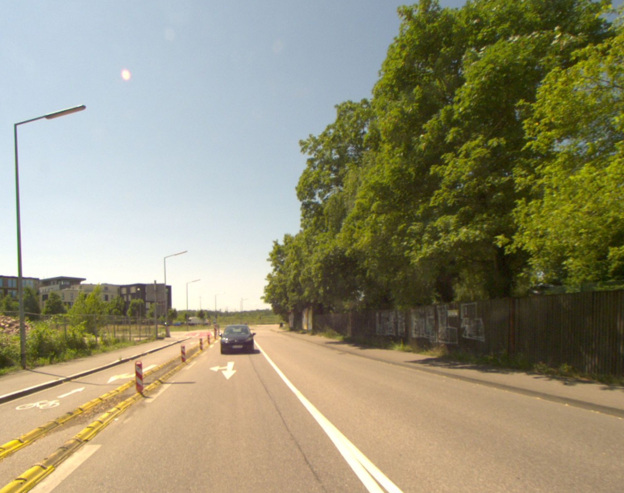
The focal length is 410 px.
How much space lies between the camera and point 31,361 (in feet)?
43.3

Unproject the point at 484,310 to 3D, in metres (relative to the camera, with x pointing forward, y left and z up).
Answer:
(14.54, -5.52, -2.18)

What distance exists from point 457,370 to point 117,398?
10018 mm

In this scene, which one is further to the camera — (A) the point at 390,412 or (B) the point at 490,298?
(B) the point at 490,298

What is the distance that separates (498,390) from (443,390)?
115cm

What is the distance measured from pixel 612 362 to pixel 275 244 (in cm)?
4641

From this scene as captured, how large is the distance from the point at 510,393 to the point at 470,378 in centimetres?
210

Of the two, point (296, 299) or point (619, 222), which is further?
point (296, 299)

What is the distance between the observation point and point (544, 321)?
40.3ft

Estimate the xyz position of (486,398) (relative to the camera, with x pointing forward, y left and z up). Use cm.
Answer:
(928, -372, -332)

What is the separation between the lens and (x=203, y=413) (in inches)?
275

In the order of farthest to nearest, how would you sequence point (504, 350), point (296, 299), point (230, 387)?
point (296, 299)
point (504, 350)
point (230, 387)

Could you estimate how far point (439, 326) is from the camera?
16841 mm

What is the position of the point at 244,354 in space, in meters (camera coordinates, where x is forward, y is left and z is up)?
(19.58, 3.37, -5.29)

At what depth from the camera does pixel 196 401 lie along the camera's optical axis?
812cm

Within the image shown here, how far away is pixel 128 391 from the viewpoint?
9.23 metres

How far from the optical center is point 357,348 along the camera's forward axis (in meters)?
21.9

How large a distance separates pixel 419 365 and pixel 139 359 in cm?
1283

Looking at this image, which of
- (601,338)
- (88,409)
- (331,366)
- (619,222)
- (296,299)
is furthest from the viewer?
(296,299)

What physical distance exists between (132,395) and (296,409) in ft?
13.7

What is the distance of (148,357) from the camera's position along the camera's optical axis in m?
19.4

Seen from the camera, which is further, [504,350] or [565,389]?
[504,350]

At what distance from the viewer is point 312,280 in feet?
77.1
